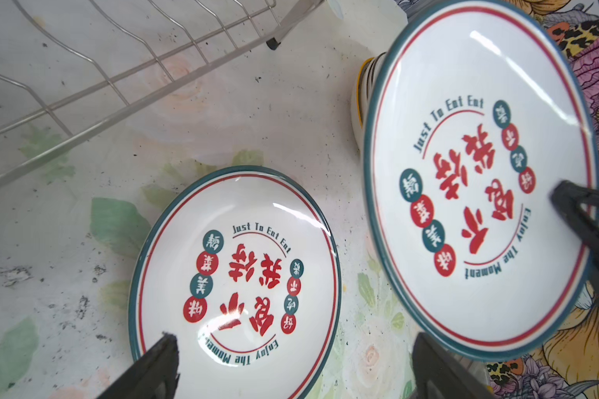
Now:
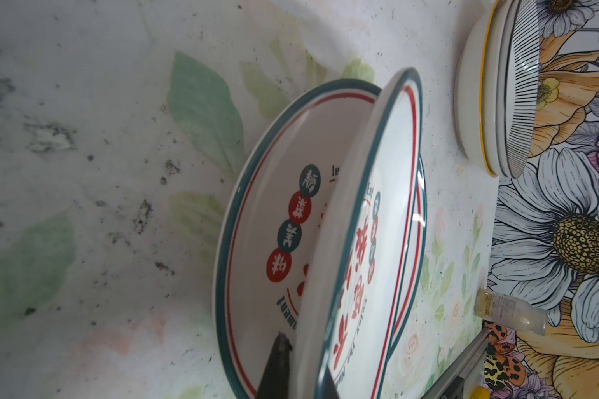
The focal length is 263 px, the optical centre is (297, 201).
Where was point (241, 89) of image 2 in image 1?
[145, 204]
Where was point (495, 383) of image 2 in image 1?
[500, 377]
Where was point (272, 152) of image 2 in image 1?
[161, 243]
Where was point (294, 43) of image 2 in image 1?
[183, 160]
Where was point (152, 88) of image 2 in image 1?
[79, 226]
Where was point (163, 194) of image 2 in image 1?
[95, 288]
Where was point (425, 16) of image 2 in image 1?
[304, 96]
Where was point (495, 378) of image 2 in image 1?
[498, 372]
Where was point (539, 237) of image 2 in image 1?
hidden
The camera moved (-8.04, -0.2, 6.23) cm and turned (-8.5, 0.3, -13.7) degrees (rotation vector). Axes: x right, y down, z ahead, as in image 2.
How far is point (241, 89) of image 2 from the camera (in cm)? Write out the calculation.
Same point in image 1: (145, 204)
Lens distortion: small, but non-square pixels can throw off triangulation
Depth: about 12.9 cm
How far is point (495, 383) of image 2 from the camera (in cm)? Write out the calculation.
Same point in image 1: (500, 377)
Lens distortion: small, but non-square pixels can throw off triangulation
Depth: about 59.3 cm
